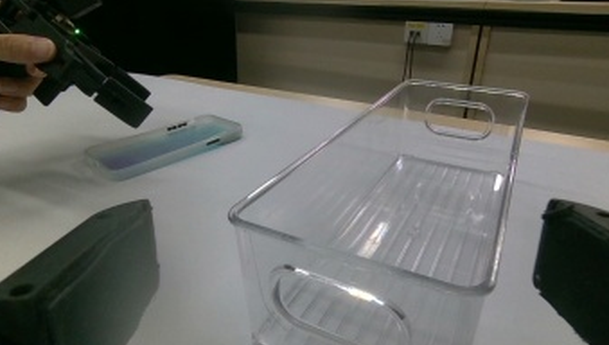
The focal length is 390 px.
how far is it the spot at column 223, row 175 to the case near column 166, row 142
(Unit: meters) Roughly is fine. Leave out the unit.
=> 0.10
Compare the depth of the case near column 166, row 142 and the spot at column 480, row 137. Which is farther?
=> case near column 166, row 142
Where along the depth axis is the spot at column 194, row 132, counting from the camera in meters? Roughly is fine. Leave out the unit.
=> 0.43
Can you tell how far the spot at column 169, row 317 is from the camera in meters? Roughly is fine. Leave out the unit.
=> 0.20
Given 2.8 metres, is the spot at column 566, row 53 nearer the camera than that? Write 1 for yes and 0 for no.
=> 1
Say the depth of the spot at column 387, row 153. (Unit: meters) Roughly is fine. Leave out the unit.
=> 0.33
